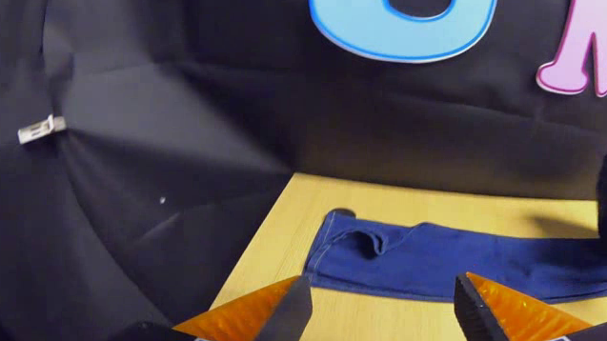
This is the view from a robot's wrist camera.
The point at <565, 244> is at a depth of 425 millimetres.
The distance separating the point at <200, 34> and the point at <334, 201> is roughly 444 millimetres.
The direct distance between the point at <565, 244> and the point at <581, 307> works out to 185 millimetres.
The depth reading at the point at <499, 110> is 434 millimetres.
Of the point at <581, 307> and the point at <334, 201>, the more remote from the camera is the point at <334, 201>.
